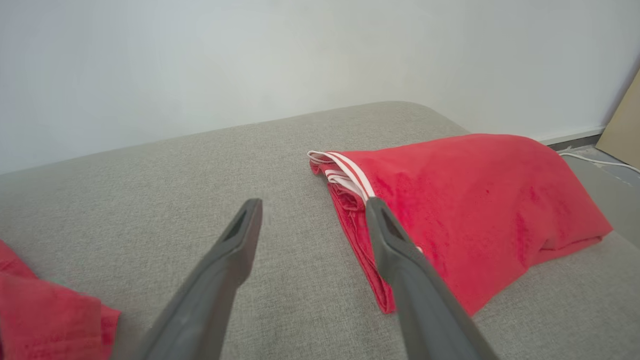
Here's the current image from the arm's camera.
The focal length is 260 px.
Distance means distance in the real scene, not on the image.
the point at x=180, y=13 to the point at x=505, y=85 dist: 0.71 meters
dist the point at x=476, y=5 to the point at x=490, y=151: 0.47 meters
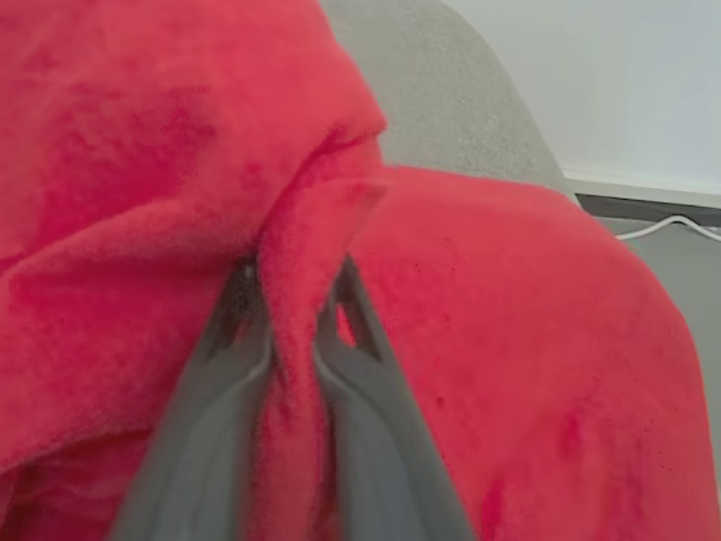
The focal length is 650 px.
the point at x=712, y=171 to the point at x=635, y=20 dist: 0.29 meters
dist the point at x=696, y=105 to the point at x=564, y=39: 0.20 meters
